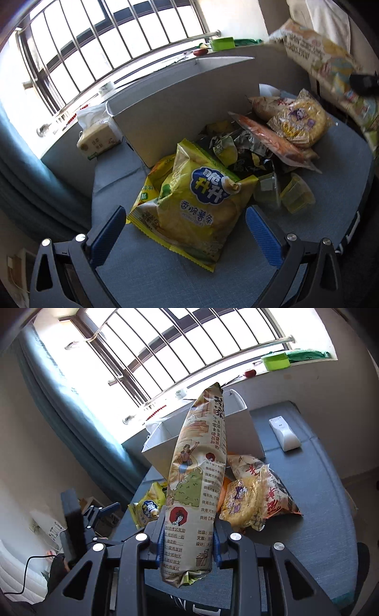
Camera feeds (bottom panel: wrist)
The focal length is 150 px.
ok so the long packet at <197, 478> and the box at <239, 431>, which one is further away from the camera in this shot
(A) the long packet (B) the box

B

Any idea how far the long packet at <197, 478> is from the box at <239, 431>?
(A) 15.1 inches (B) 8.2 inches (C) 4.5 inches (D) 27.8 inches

B

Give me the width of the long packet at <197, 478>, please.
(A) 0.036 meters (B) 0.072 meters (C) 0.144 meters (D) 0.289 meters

A

